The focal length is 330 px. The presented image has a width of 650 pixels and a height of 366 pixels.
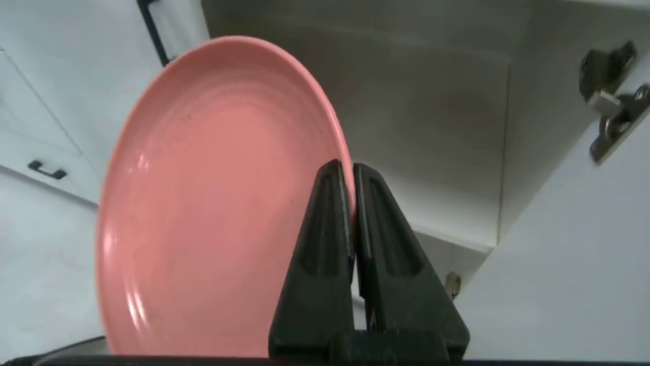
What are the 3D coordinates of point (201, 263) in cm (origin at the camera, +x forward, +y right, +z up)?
(16.3, -6.0, -4.1)

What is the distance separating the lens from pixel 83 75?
1.544 feet

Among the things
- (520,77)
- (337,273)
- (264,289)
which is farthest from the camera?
(520,77)

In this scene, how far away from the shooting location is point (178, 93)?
168 mm

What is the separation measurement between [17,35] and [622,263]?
0.72m

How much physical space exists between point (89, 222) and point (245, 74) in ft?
3.46

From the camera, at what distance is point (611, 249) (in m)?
0.22

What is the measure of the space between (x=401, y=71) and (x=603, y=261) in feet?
1.73

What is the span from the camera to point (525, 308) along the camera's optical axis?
32.5 cm

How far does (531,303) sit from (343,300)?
0.32 m

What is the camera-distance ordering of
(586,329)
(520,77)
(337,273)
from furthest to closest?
(520,77) > (586,329) > (337,273)

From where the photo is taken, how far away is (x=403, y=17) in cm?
67.2

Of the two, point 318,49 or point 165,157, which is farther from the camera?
point 318,49

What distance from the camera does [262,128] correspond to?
0.15 metres

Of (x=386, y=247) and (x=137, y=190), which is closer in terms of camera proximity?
(x=386, y=247)

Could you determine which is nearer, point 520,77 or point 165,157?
point 165,157

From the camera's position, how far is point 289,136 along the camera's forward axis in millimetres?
140

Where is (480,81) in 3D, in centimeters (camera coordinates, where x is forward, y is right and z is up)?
(64.1, 30.3, 19.2)

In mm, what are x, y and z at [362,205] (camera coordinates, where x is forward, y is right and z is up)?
(93, 11, -7)

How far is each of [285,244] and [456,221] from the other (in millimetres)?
376

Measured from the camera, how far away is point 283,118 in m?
0.14

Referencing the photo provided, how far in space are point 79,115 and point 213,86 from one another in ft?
1.79

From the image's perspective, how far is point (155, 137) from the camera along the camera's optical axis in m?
0.18
